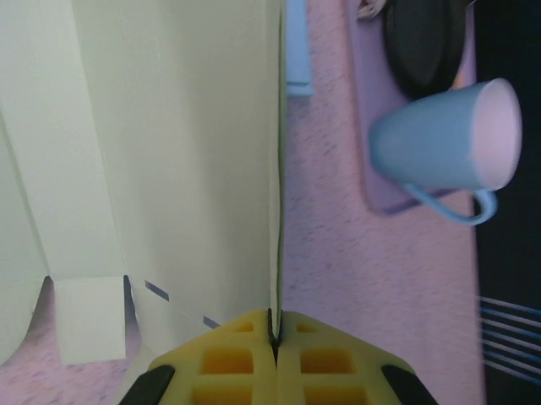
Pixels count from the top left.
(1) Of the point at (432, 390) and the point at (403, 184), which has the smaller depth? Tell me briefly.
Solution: Closer: the point at (403, 184)
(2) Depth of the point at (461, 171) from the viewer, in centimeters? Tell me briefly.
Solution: Around 24.5 cm.
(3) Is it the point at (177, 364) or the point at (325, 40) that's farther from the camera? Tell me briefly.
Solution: Farther: the point at (325, 40)
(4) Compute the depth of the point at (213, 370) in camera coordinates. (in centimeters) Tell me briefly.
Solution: About 7.1 cm.
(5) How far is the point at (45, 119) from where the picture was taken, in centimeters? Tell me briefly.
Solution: The point at (45, 119) sits about 16.0 cm away.
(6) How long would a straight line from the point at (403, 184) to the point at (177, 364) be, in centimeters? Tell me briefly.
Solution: Somewhere around 30.2 cm.
